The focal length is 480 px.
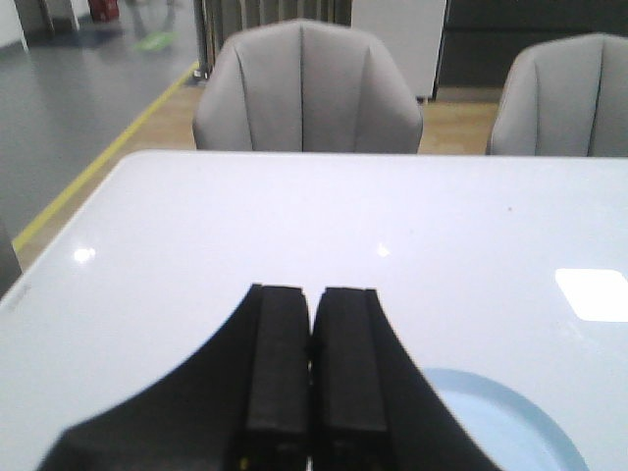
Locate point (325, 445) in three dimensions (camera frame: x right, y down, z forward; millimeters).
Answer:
(2, 35, 72)

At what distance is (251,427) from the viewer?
0.232 feet

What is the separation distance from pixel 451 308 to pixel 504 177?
35.1 cm

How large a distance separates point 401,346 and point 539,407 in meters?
0.386

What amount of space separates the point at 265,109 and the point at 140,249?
22.36 inches

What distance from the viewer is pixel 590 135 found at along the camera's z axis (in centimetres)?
103.1

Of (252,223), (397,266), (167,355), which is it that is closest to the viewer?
(167,355)

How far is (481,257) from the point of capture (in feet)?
1.993

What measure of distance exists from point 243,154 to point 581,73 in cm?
71.4

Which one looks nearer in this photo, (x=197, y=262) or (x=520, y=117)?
(x=197, y=262)

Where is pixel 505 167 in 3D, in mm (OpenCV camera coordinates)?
(326, -79, 826)

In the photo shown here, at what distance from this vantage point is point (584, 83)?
1004 millimetres

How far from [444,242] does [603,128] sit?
0.626 m

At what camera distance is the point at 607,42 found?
1004 millimetres

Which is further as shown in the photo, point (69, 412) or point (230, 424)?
point (69, 412)

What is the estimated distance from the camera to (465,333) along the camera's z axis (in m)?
0.499

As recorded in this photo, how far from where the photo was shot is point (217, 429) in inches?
2.60

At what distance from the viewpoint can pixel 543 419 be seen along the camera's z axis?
405mm

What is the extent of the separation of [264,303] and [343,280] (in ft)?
1.540

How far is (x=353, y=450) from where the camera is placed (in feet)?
0.232

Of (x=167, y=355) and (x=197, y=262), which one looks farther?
(x=197, y=262)

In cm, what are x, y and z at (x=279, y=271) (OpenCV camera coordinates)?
(-4.3, 6.9, 58.0)

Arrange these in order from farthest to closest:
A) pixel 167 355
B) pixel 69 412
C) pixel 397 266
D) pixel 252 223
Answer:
pixel 252 223, pixel 397 266, pixel 167 355, pixel 69 412
